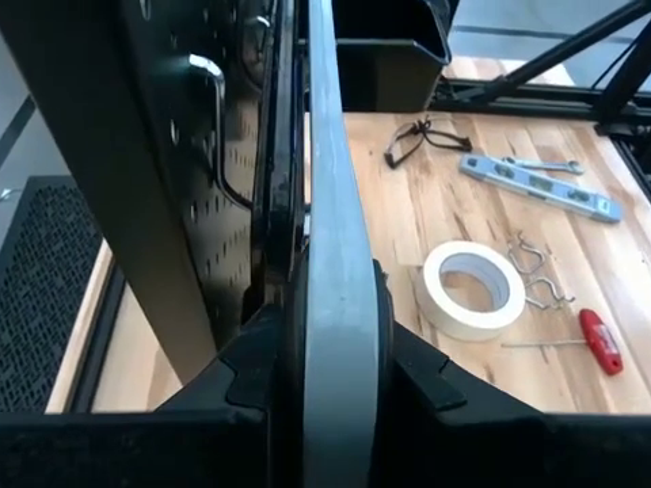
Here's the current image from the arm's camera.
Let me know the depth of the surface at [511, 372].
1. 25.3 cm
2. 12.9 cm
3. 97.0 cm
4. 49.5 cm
4
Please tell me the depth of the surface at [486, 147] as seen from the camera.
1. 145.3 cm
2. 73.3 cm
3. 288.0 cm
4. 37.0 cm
2
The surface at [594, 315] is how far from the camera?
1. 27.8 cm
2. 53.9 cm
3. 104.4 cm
2
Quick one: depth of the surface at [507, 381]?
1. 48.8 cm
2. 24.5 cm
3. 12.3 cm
1
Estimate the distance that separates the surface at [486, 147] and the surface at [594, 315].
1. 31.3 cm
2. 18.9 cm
1
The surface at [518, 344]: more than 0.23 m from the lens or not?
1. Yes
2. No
1
